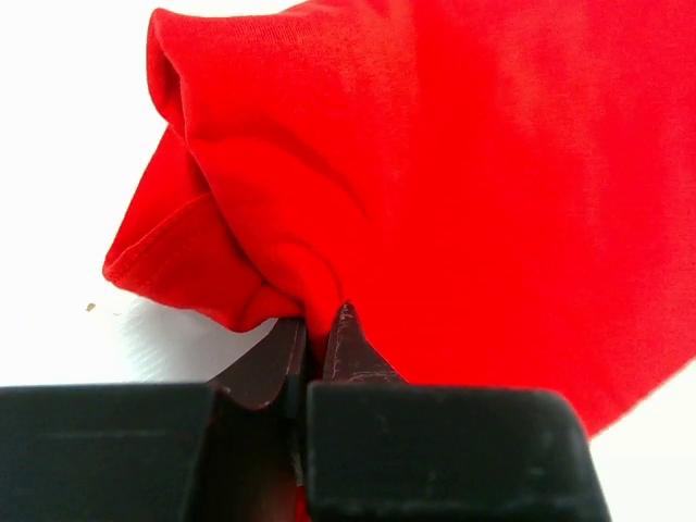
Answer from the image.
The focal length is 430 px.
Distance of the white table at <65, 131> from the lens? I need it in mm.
132
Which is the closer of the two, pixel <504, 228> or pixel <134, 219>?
pixel <134, 219>
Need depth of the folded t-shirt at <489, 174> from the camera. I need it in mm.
167
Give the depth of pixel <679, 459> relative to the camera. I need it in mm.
278
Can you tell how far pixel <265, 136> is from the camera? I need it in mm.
124
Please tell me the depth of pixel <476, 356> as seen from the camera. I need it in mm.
175
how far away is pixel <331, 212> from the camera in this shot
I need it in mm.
139
